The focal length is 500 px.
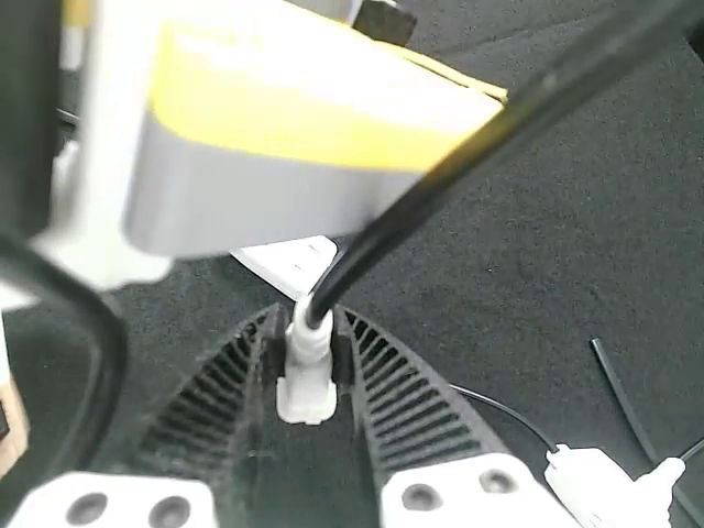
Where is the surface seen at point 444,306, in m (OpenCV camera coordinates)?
(0.052, 0.026, 0.260)

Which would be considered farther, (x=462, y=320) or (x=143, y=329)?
(x=462, y=320)

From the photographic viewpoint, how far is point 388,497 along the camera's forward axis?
0.077 metres

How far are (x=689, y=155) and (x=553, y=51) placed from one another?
0.117 meters

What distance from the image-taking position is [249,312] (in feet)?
0.771

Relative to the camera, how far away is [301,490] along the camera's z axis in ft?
0.704

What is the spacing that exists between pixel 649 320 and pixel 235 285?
0.764 ft

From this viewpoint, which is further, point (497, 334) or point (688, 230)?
point (688, 230)

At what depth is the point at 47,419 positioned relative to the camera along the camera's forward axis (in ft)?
0.662

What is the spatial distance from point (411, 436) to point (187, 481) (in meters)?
0.038

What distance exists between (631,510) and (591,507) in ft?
0.062

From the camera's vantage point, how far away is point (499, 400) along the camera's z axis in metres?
0.249

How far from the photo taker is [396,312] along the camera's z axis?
0.829 ft

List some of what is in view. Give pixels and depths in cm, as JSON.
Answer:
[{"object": "small white plug", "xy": [303, 386], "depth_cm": 12.5}]

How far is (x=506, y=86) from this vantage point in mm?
326

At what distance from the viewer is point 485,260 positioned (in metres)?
0.276

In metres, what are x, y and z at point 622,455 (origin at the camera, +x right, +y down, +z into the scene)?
(0.140, 0.101, 0.254)

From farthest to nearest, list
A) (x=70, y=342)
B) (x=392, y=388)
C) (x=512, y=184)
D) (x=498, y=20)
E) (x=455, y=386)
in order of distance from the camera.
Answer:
(x=498, y=20) > (x=512, y=184) > (x=455, y=386) > (x=70, y=342) > (x=392, y=388)
